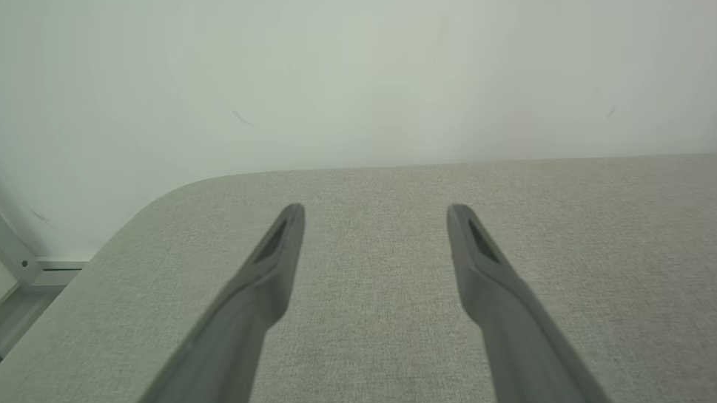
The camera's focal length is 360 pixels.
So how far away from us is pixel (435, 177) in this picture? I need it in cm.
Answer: 38.5 cm.
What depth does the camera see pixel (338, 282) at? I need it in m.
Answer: 0.260 m.
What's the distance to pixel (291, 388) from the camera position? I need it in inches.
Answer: 7.9 in.
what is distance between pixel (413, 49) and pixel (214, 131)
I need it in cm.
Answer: 32.4 cm.
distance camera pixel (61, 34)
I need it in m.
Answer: 0.501 m.
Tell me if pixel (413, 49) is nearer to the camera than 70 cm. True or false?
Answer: True.
